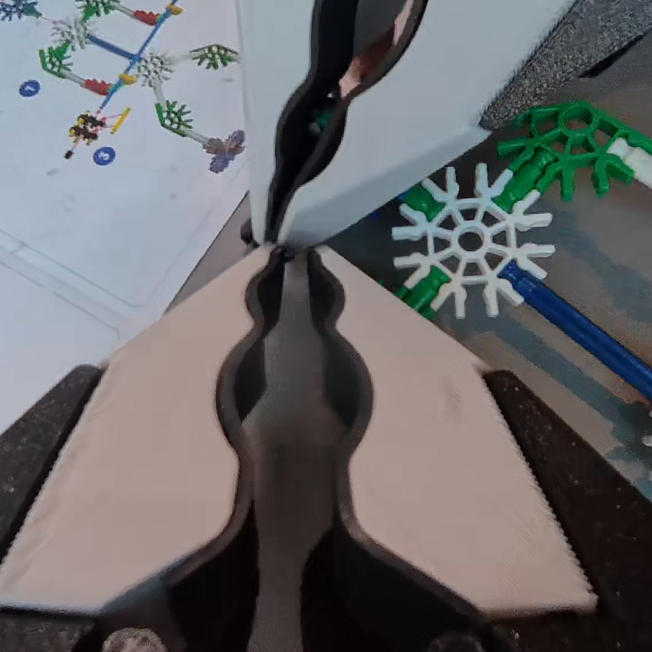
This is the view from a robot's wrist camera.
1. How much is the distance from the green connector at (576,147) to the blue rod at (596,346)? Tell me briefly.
roughly 5.2 centimetres
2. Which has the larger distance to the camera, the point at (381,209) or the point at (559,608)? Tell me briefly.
That's the point at (381,209).
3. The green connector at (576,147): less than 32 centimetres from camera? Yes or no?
Yes.
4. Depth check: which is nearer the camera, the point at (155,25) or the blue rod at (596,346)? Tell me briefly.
The closer one is the blue rod at (596,346).
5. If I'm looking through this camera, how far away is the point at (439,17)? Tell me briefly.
I'd say 10.6 centimetres.
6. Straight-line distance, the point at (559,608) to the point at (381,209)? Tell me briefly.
~12.7 centimetres
